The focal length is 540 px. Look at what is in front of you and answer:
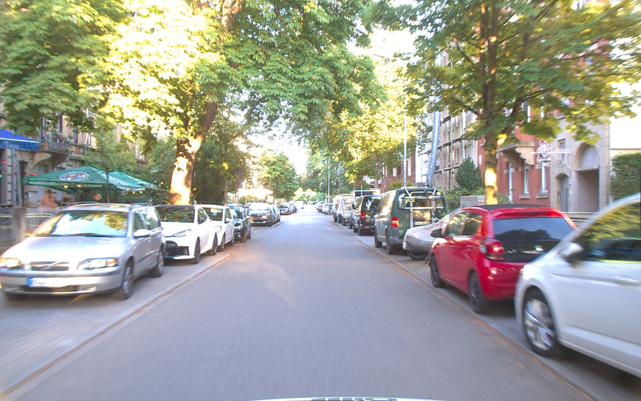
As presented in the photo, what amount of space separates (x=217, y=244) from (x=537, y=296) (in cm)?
1256

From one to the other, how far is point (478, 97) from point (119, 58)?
10.1m

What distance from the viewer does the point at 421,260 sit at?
47.3 ft

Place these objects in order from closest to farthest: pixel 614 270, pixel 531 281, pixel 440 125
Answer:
pixel 614 270 < pixel 531 281 < pixel 440 125

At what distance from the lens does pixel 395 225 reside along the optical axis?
16174 mm

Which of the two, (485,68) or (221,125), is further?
(221,125)

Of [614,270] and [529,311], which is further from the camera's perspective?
[529,311]

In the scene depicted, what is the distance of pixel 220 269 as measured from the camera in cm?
1269

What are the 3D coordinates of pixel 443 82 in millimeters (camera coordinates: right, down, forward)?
(3250, -3023, 14916)

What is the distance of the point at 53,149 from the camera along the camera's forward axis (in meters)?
29.2

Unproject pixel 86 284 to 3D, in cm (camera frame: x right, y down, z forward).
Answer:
(-339, 118, 765)

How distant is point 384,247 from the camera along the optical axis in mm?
19442

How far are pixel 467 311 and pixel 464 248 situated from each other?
943 millimetres

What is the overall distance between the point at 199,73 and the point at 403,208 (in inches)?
276

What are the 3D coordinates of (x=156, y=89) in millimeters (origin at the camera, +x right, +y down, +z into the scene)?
(-4766, -2893, 15214)

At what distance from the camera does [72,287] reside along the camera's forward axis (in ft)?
25.3

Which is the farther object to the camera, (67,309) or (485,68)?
(485,68)

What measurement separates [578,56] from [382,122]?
2659cm

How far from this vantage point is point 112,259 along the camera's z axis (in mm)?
7991

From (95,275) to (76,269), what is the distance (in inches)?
10.5

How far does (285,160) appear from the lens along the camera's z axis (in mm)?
79360

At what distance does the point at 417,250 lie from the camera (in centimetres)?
1461

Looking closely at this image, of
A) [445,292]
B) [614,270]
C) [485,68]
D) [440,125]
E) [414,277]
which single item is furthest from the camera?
[440,125]
